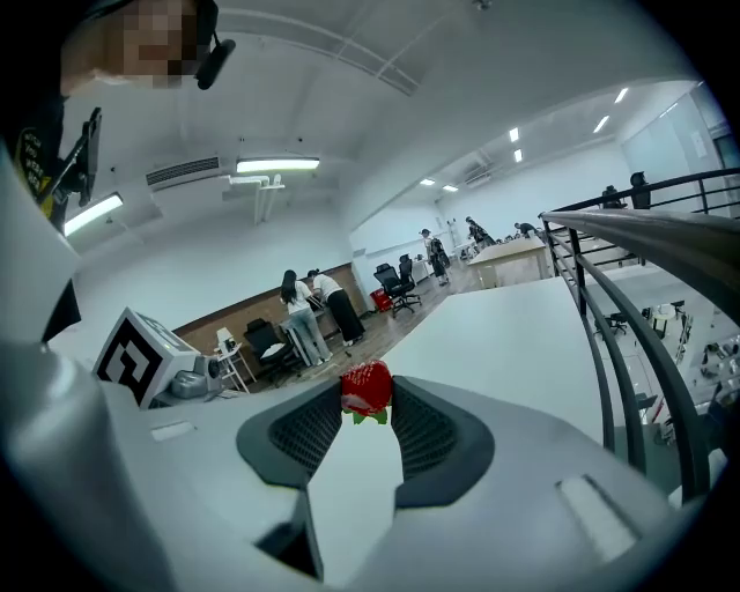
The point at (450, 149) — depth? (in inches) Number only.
74.8

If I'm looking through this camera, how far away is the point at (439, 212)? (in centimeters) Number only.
644.6

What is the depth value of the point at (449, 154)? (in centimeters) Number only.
194.3

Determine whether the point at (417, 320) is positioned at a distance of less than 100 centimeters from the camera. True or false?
false

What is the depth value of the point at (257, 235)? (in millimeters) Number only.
2906

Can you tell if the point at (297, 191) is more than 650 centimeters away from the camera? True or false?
false

